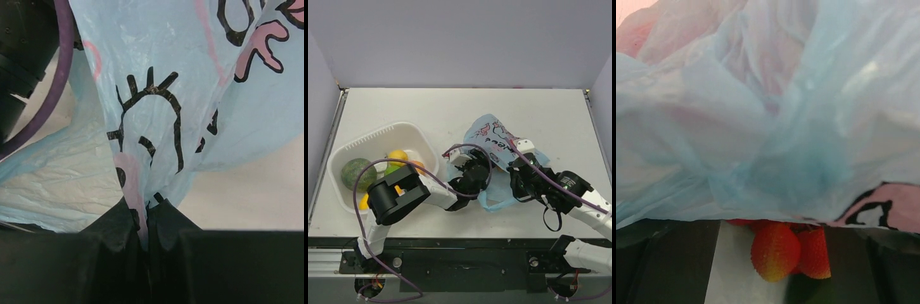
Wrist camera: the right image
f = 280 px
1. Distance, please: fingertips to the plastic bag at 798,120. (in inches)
The gap is 3.4 inches.
